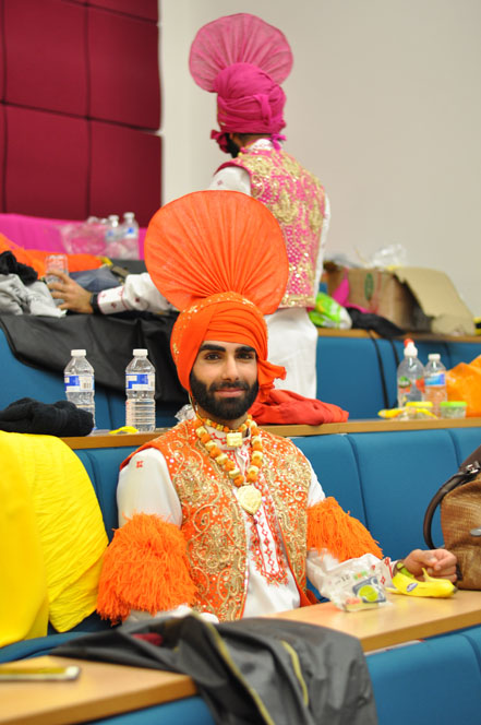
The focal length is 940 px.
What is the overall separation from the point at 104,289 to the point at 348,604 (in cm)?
205

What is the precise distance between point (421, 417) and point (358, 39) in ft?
9.19

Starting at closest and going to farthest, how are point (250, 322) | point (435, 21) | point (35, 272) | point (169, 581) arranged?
point (169, 581), point (250, 322), point (35, 272), point (435, 21)

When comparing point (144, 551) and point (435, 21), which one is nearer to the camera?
point (144, 551)

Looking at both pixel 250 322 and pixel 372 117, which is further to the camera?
pixel 372 117

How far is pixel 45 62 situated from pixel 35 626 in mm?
4203

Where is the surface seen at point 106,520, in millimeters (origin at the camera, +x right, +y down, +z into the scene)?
(-298, 351, 2092)

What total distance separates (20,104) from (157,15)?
118 cm

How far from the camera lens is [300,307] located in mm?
3174

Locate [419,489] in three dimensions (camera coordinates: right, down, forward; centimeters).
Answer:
(55, 39, 287)

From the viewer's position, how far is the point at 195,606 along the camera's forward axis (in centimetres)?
197

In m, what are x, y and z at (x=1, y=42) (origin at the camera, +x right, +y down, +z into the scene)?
(-1.31, -1.75, 5.14)

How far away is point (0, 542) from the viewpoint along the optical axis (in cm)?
170

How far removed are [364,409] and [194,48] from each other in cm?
167

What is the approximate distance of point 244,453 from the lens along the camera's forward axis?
2145 mm

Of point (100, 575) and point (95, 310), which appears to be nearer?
point (100, 575)

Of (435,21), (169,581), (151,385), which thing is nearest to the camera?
(169,581)

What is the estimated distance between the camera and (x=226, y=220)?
232cm

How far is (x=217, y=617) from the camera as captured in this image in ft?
6.40

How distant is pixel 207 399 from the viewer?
6.93 feet

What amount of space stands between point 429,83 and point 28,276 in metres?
2.66

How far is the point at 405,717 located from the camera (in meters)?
1.46

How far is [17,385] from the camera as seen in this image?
291 cm
